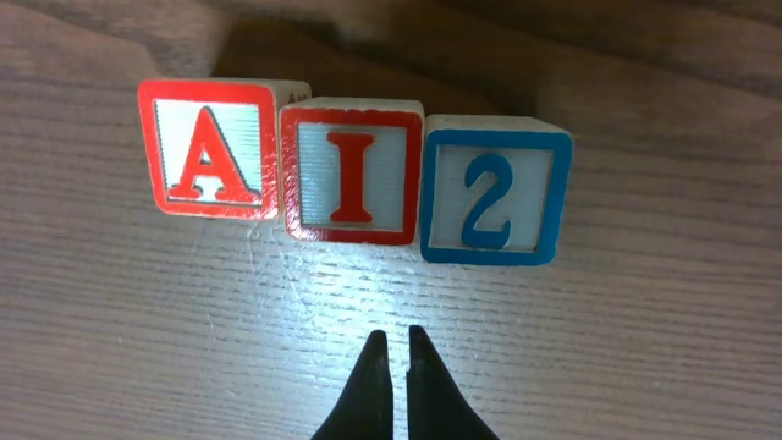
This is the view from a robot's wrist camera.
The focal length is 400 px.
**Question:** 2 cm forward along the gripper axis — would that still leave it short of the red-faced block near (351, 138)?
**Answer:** no

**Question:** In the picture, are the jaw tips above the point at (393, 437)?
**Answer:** Yes.

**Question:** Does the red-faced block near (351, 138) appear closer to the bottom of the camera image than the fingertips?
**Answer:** No.

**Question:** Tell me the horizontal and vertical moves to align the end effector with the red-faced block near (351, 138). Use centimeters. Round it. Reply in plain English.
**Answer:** For the TCP to aim directly at the red-faced block near (351, 138), the required in-plane correction is 1 cm left and 5 cm up.

